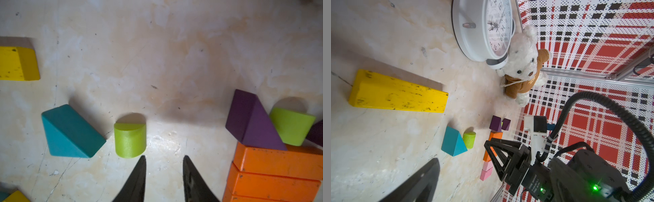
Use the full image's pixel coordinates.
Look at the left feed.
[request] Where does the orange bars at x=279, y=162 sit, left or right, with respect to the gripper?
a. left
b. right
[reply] b. right
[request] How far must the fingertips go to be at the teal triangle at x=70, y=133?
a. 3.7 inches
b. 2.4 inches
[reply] a. 3.7 inches
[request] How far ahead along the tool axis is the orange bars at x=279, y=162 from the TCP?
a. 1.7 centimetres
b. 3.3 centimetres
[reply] a. 1.7 centimetres
